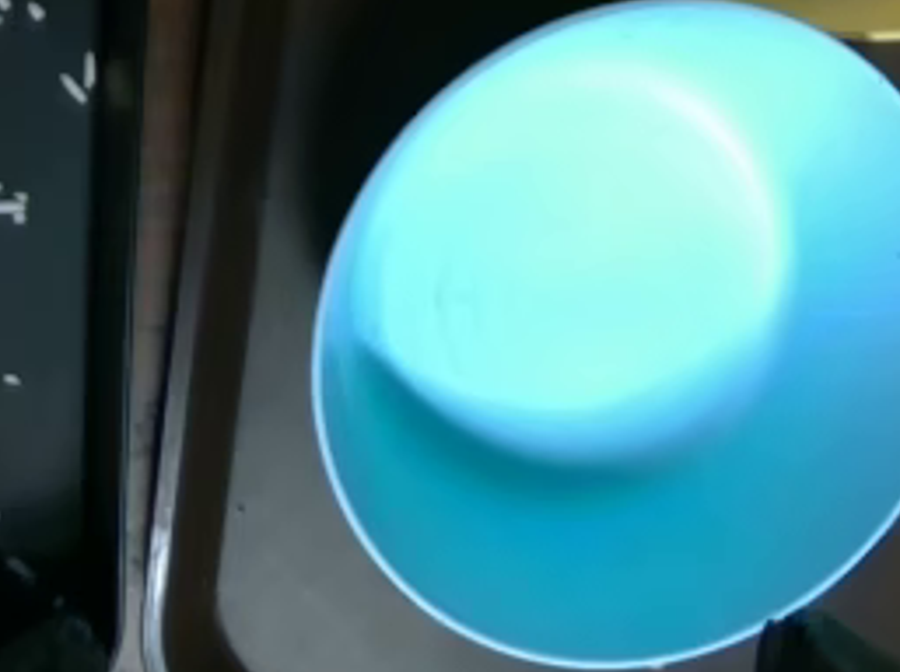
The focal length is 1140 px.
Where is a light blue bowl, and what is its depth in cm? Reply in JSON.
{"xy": [646, 316], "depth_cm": 24.2}
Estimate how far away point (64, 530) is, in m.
0.230
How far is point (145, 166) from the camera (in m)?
0.215
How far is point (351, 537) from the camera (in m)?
0.245
